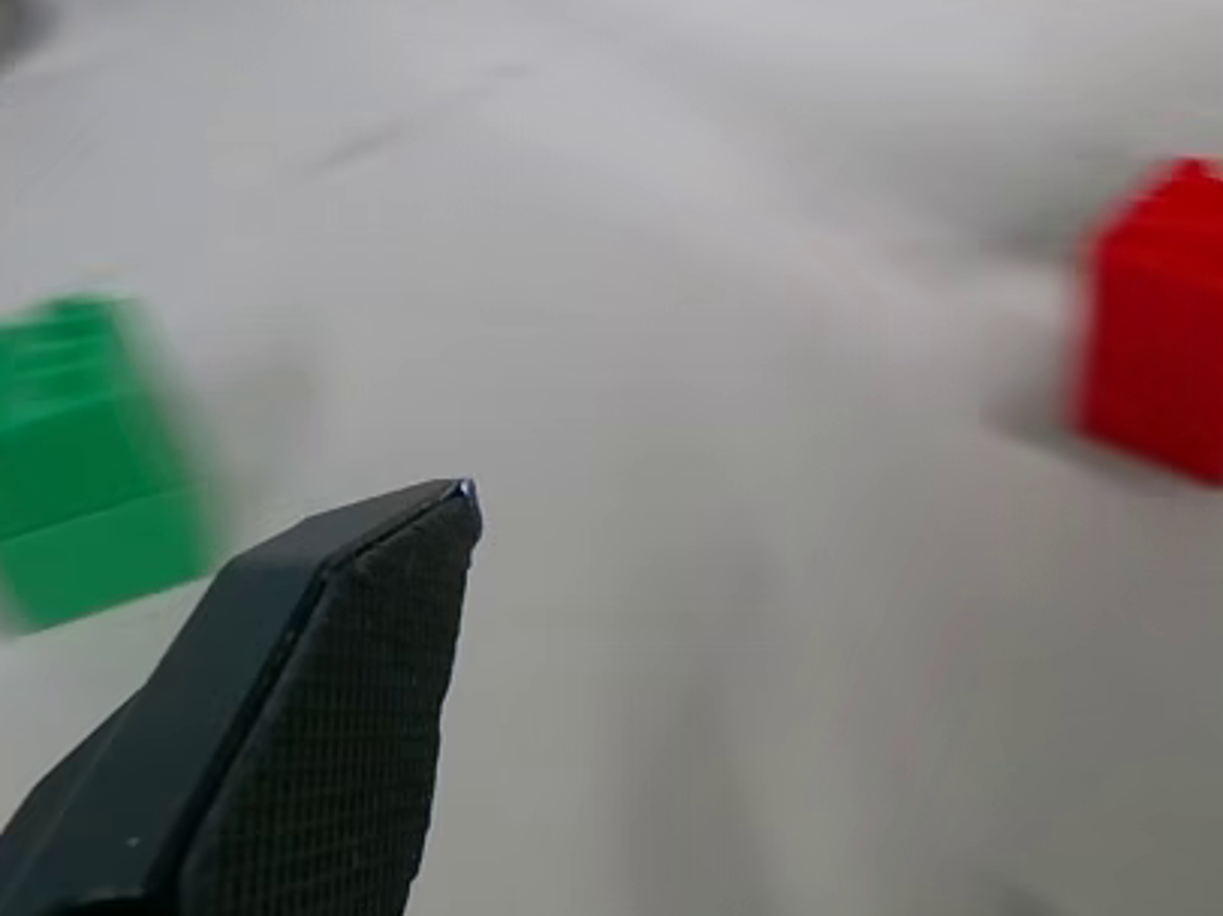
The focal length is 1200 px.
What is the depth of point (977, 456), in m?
0.200
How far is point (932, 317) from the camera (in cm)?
23.1
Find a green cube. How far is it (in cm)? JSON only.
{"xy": [55, 462], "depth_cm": 16.4}
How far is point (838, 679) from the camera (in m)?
0.164
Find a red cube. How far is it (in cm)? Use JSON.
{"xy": [1200, 314], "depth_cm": 17.5}
